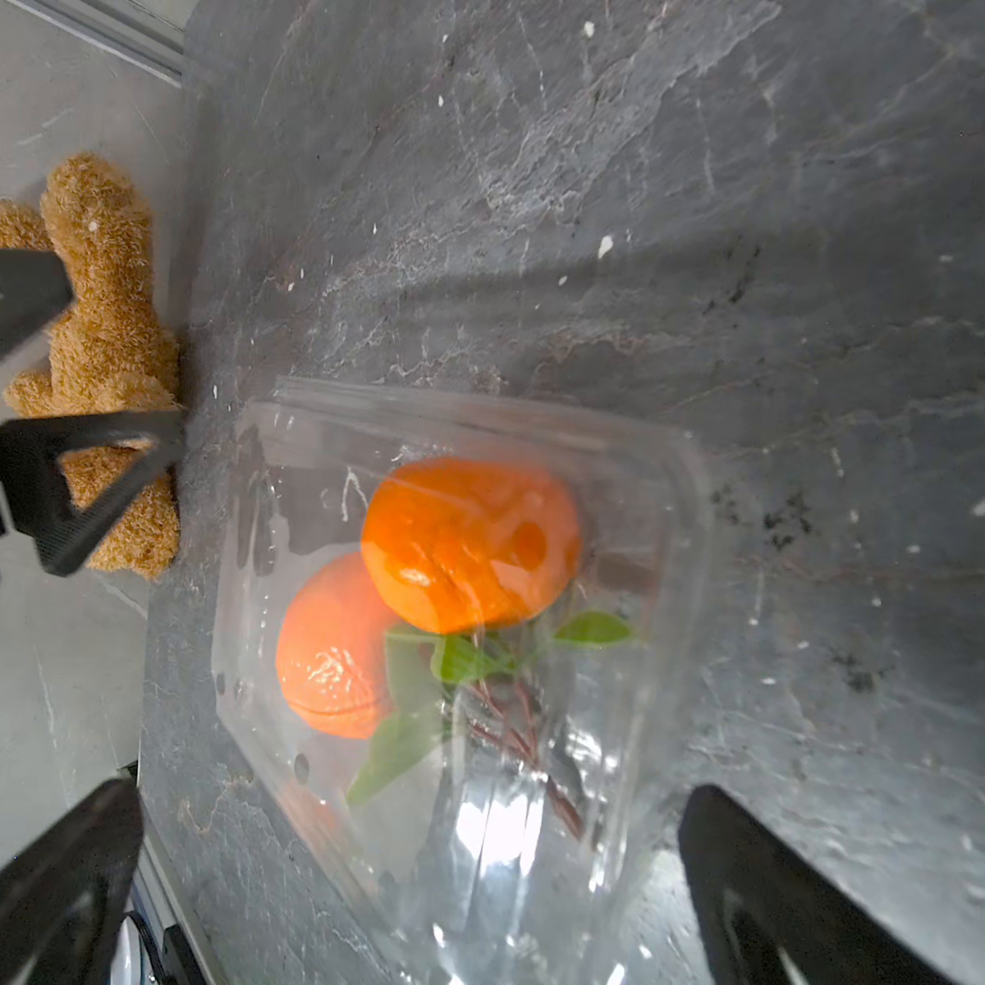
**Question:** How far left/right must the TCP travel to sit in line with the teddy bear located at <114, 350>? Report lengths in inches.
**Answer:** From here, 9.4 in to the left.

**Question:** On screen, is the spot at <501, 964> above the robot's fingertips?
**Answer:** No.

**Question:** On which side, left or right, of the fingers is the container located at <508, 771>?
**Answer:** Right, as far as I can tell.

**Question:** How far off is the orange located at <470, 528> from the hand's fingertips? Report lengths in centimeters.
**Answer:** 6.8 cm, roughly.

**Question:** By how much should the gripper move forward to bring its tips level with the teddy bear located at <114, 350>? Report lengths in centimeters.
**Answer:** Something like 36.5 cm.

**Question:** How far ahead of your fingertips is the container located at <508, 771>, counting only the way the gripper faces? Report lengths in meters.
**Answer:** It's 0.065 m.

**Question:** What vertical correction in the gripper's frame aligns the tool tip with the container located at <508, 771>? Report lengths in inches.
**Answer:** Shift 2.9 in down.

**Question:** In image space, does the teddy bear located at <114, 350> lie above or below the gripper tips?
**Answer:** The teddy bear located at <114, 350> appears above the gripper tips in the photo.

